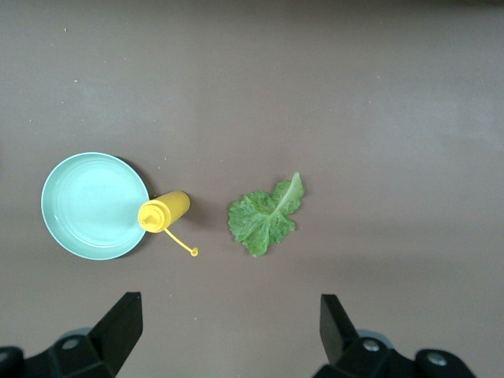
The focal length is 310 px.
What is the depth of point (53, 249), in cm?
58.5
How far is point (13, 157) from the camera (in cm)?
56.2
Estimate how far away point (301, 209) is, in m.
0.575
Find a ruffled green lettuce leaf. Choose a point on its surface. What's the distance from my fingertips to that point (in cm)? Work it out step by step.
Where the fingertips would meet: at (234, 301), depth ~ 16.4 cm
Ruffled green lettuce leaf: at (267, 217), depth ~ 55.6 cm
Forward = object depth - fingertip depth = 55.6 - 16.4 = 39.2 cm
Right of the fingertips ~ 3.5 cm
Down from the fingertips ~ -1.0 cm
Straight-line distance = sqrt(forward**2 + right**2 + down**2) = sqrt(39.2**2 + 3.5**2 + (-1.0)**2) = 39.4 cm
